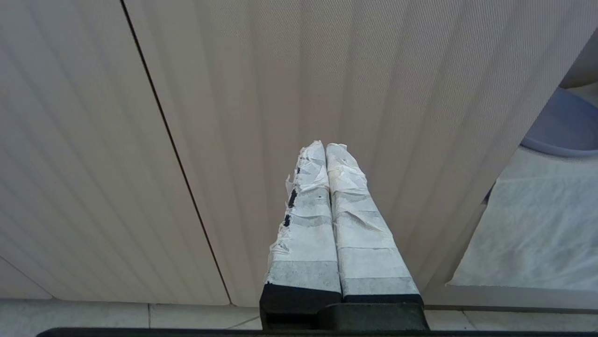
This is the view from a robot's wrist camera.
**Question:** How much distance separates the camera from pixel (385, 163), in inches? No need to be exact.
**Answer:** roughly 15 inches

**Question:** Camera distance of the ribbed cabinet door at (233, 93), in inches? No need to be exact.
**Answer:** roughly 12 inches

**Question:** Pick the nearer of pixel (148, 59) and pixel (230, 253).
**Answer:** pixel (148, 59)

**Question:** So is pixel (507, 107) further from the camera than 6 inches, would you say?
**Answer:** yes

**Question:** How far into the scene is pixel (144, 274), counting from the camera, in inches? No need to be exact.
**Answer:** roughly 23 inches

**Question:** Give me the range from the camera to pixel (163, 208). Answer in inches. No need to be exact.
**Answer:** roughly 17 inches

**Question:** What's the z-distance of pixel (354, 140) from the camera, in inches? No need to be exact.
**Answer:** roughly 14 inches

